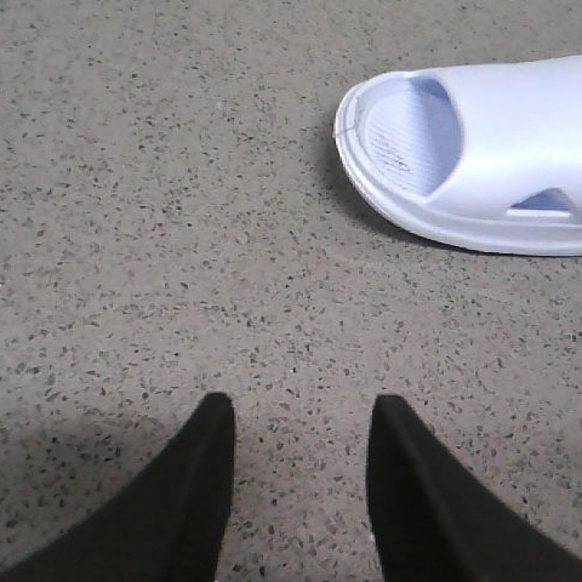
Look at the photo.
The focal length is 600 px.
(1) How far must the end effector travel sideways and vertically to aim directly at the slipper? Answer in centimetres. Round it. Answer in a sentence.
Solution: In the plane perpendicular to the gripper's axis, the tool must move to align with the slipper by 9 centimetres right and 3 centimetres up.
